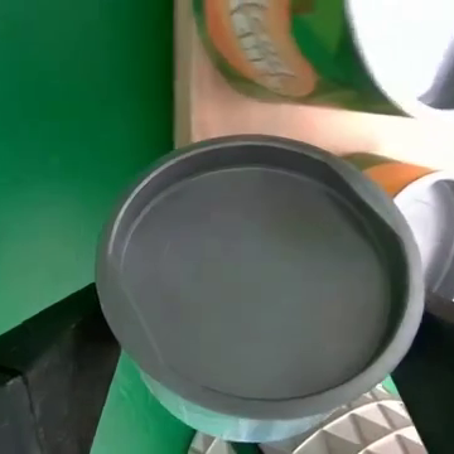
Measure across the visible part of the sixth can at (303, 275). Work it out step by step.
True size ≈ 6.3 cm
Endpoints: (108, 322), (417, 249)
Size in the image = √((417 - 108)² + (322 - 249)²) = 318 px
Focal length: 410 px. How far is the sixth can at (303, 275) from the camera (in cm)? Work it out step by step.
Depth = focal length · true size / size in the image = 410 · 6.3 / 318 = 8.1 cm
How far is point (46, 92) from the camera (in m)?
0.14
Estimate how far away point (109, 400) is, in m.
0.19
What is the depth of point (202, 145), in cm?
9.7
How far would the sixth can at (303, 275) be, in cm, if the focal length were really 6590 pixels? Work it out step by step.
Depth = focal length · true size / size in the image = 6590 · 6.3 / 318 = 130.6 cm
